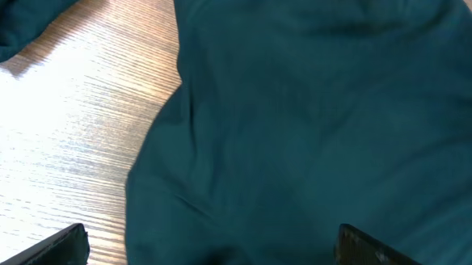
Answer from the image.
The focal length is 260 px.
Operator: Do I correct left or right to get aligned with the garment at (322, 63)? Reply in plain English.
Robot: The garment at (322, 63) lies to the gripper's right.
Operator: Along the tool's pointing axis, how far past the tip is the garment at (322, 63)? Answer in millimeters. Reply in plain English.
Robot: Measured along the approach axis, the fingertips are short of the garment at (322, 63) by 231 mm.
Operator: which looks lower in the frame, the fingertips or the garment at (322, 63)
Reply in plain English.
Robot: The fingertips are lower in the frame.
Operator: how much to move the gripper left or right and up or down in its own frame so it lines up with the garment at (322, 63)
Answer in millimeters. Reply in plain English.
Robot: The in-plane displacement from the gripper axis to the garment at (322, 63) amounts to 121 mm to the right and 25 mm up.
